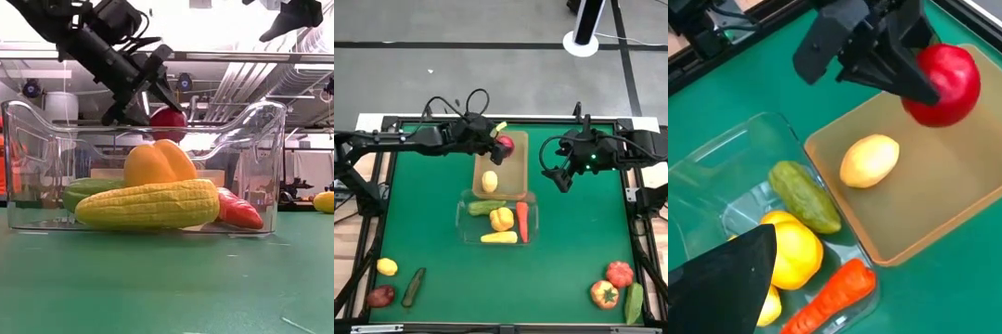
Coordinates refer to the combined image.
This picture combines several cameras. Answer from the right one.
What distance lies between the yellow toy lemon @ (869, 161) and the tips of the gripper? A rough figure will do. 29 cm.
